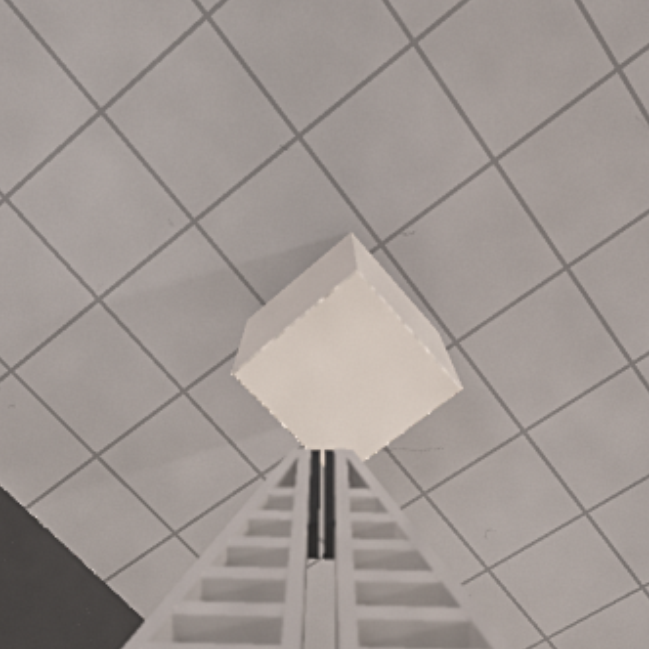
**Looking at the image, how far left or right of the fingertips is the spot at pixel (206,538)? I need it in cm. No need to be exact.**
left: 4 cm

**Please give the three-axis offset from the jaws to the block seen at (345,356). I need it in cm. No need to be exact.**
right: 1 cm / up: 0 cm / forward: 4 cm

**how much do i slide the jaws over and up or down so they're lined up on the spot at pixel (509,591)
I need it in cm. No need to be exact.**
right: 7 cm / down: 11 cm

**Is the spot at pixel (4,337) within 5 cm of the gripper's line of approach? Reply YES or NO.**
NO

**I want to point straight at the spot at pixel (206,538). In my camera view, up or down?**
down

